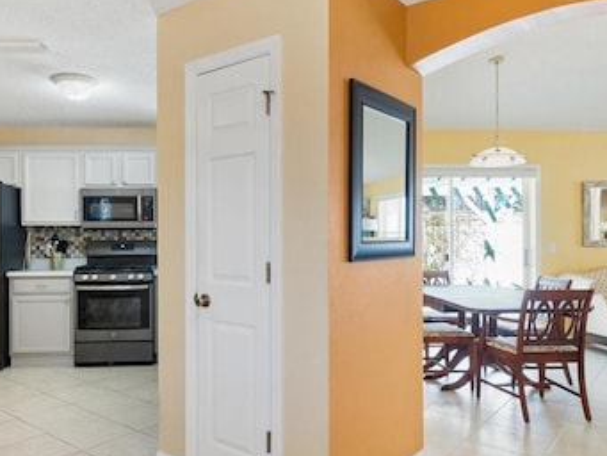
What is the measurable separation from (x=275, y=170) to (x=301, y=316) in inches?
24.8

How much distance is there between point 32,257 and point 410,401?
413 centimetres

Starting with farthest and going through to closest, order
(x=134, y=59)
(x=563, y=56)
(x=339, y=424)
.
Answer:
1. (x=563, y=56)
2. (x=134, y=59)
3. (x=339, y=424)

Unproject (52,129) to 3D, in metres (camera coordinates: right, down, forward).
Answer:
(-2.62, -1.03, 5.24)

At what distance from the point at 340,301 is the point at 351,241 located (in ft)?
0.84

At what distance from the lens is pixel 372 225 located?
2470 mm

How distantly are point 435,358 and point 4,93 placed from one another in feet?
13.9

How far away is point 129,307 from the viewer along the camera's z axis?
4651 mm

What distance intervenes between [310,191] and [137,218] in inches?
132

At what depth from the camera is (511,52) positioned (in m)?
3.95

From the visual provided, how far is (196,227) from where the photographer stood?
2560 millimetres

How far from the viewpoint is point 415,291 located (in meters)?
2.89

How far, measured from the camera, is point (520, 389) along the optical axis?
366cm

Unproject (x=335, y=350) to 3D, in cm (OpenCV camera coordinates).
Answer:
(12, 50, 218)

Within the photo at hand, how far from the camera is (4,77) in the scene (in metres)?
3.62

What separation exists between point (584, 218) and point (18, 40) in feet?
19.8

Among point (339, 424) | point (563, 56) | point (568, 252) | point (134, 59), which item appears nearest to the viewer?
point (339, 424)

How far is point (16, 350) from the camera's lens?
14.9 feet

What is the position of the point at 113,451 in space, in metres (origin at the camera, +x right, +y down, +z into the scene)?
(-1.08, 1.27, 2.84)

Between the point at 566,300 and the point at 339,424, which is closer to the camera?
the point at 339,424

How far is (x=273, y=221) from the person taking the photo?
2.29 metres

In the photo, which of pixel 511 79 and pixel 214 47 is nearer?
pixel 214 47

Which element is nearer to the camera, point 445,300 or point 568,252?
point 445,300
